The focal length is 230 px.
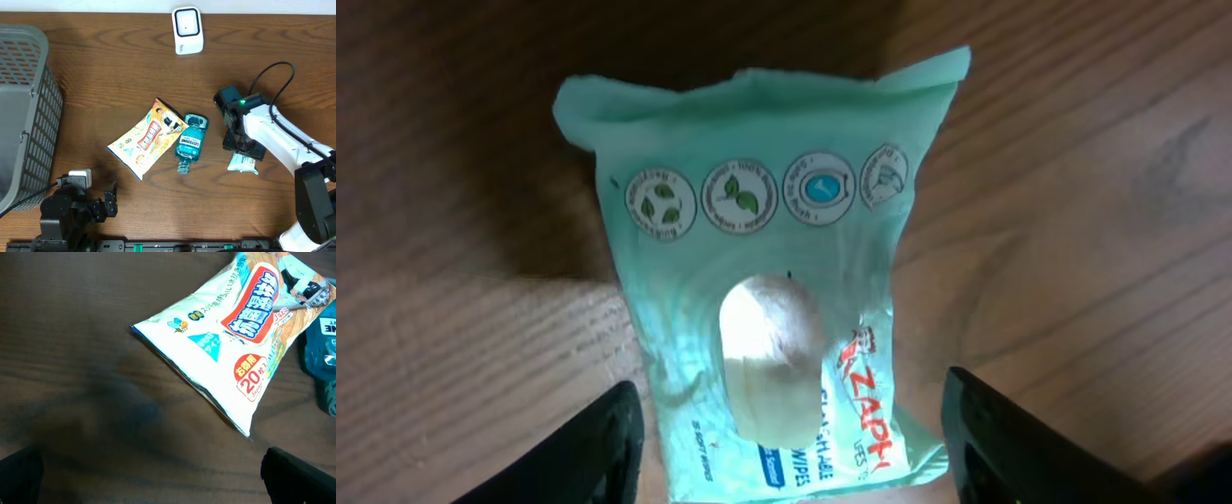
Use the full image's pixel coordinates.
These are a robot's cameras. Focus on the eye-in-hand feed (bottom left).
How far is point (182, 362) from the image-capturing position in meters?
0.187

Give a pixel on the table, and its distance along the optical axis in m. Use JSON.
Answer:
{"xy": [100, 403], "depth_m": 0.183}

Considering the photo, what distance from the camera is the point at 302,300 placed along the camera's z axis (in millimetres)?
255

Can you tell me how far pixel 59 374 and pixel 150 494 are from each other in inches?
4.71

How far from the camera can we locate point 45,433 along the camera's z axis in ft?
0.534

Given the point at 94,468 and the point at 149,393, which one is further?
the point at 149,393

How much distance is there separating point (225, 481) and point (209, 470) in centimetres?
1.6

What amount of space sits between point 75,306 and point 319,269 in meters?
0.368

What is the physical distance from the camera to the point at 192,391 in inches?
8.40

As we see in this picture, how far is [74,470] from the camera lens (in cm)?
15.9

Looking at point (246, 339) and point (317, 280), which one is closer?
point (246, 339)

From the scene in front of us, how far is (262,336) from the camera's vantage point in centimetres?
21.3

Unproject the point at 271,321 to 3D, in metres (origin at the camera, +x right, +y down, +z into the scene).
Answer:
(0.099, -0.054, 0.226)

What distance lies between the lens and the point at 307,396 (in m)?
0.253

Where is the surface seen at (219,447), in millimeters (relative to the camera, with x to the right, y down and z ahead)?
(44, 60, 200)

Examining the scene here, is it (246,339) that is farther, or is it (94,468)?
(246,339)

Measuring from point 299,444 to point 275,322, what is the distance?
4.73 inches

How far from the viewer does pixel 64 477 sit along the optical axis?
156 mm
